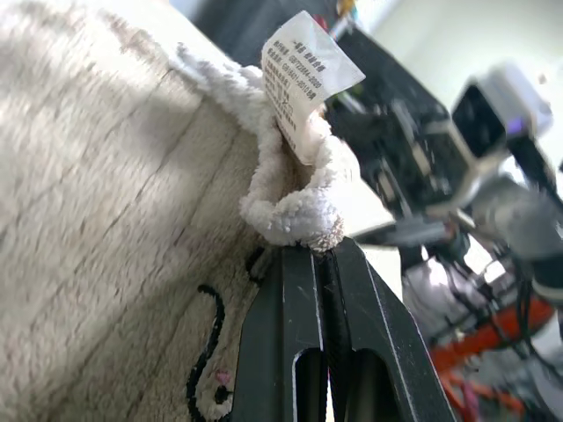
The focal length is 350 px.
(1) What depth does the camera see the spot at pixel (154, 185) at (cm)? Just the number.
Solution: 9.8
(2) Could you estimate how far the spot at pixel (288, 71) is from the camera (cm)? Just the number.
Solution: 9.8
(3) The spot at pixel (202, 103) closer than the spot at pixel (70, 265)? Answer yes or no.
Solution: No.
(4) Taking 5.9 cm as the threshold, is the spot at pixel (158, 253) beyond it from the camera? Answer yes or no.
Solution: Yes.
